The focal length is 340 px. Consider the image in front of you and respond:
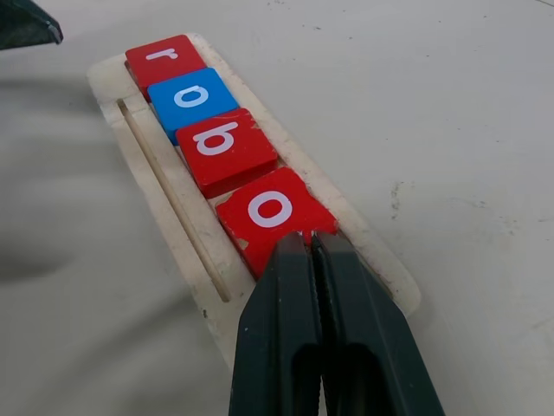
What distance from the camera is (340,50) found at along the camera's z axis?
174 mm

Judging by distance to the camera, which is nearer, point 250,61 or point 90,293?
point 90,293

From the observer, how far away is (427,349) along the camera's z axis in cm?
9.7

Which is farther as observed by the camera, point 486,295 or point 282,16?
point 282,16

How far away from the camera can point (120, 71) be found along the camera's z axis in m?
0.163

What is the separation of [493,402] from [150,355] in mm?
96

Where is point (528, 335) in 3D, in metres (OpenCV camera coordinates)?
(0.075, 0.038, 0.099)

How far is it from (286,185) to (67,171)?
3.52 inches

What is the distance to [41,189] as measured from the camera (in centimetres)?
13.1

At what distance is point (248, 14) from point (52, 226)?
0.150 m

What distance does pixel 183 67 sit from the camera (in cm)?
15.7

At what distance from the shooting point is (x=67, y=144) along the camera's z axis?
5.66 inches

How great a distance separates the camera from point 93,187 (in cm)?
13.2

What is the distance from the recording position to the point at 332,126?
14.6 cm

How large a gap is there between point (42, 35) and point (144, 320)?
0.098m

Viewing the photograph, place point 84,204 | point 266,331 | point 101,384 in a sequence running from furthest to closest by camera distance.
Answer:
point 84,204 > point 101,384 > point 266,331

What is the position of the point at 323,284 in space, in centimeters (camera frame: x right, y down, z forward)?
(1.1, 1.7, 7.3)

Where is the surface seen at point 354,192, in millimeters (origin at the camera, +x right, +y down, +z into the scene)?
(30, -5, 126)

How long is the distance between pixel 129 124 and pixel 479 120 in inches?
5.94

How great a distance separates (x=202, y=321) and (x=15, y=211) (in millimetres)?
84

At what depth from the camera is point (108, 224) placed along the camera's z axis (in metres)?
0.123

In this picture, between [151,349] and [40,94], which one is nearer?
[151,349]

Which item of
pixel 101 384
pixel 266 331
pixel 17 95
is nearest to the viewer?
pixel 266 331
